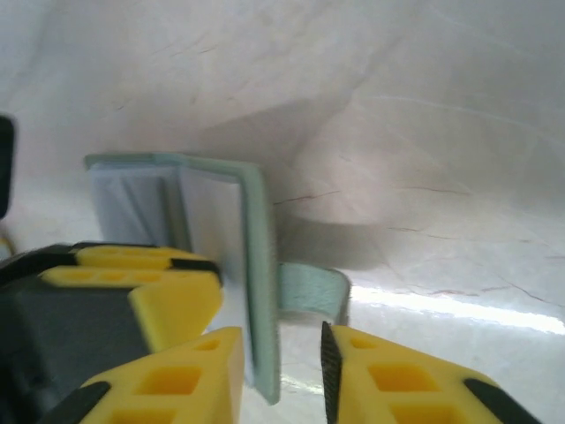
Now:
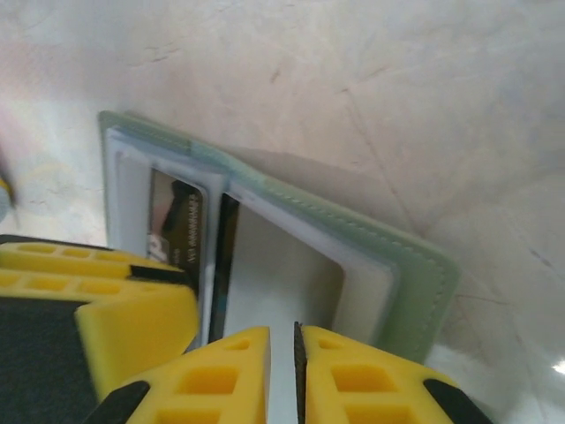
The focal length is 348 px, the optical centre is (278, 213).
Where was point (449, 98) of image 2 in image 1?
[280, 88]
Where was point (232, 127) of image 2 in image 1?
[175, 139]
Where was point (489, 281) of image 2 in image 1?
[329, 182]
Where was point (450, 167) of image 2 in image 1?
[292, 124]
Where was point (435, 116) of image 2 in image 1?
[277, 99]
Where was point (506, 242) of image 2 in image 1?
[329, 157]
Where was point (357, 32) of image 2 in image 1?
[229, 65]
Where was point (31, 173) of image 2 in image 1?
[30, 225]
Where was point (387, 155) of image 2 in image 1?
[262, 128]
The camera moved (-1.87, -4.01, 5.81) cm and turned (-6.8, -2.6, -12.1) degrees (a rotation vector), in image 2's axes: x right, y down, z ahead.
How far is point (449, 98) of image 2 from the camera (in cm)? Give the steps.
Same point in image 1: (280, 88)
Lens distortion: small
Without the rotation = (280, 88) rotated by (6.8, 2.6, 12.1) degrees = (328, 44)
Disparity in x = 328 - 449 = -121 px
Pixels from centre = 328 - 278 = 50 px
Depth = (focal length * move right - pixels from centre * move ahead) / disparity = (348 * (-1.87) - 50 * 5.81) / (-121) = (-650.76 - 290.5) / (-121) = -941.26 / (-121) = 7.8 cm
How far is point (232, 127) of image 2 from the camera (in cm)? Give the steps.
Same point in image 1: (175, 139)
Lens distortion: small
Without the rotation = (175, 139) rotated by (6.8, 2.6, 12.1) degrees = (211, 77)
Disparity in y = 77 - 127 = -50 px
Pixels from centre = 77 - 213 = -136 px
Depth = (focal length * move down - pixels from centre * move ahead) / disparity = (348 * (-4.01) - (-136) * 5.81) / (-50) = (-1395.48 - (-790.16)) / (-50) = -605.32 / (-50) = 12.1 cm
